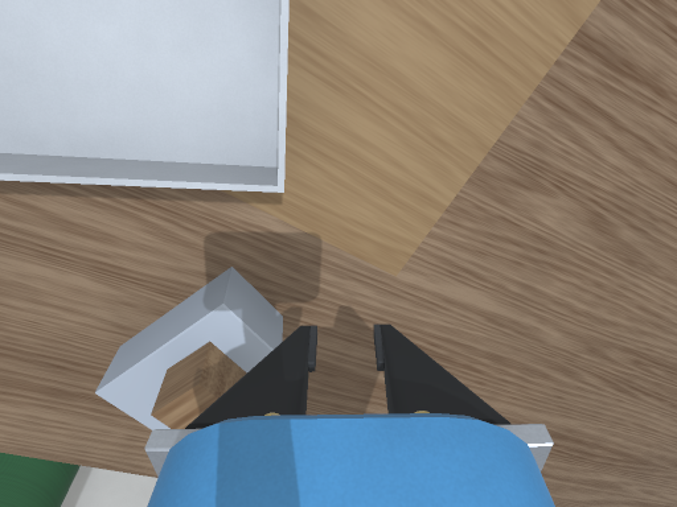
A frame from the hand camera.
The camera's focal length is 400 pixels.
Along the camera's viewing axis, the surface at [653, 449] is 33 centimeters out.
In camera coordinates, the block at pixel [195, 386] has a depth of 16 centimeters.
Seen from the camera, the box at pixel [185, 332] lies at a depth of 18 centimeters.
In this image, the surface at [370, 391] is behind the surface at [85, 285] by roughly 6 centimeters.
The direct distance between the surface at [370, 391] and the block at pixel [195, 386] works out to 13 centimeters.
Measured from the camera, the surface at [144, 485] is 43 centimeters away.
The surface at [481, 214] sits 21 centimeters from the camera.
